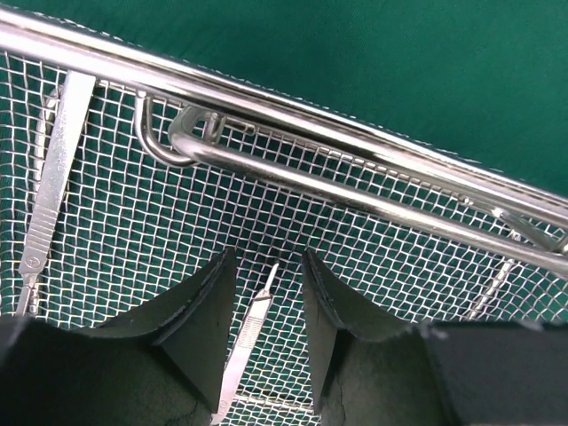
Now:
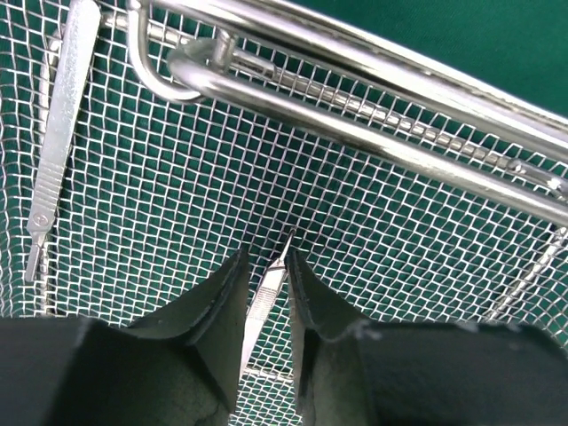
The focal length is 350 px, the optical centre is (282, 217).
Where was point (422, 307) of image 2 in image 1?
hidden
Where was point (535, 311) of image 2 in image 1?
hidden
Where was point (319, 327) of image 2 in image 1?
on the gripper
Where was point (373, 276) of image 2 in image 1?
hidden
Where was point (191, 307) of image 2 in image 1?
on the gripper
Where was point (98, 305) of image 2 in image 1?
hidden
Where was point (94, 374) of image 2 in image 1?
on the gripper
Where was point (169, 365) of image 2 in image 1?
on the gripper
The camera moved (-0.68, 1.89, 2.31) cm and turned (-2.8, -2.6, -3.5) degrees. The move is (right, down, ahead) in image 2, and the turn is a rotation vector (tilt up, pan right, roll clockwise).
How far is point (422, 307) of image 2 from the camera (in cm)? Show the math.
Match in image 1: hidden, so can't triangulate
Depth ≈ 16.7 cm
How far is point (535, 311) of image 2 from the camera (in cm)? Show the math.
Match in image 1: hidden, so can't triangulate
Depth ≈ 16.7 cm
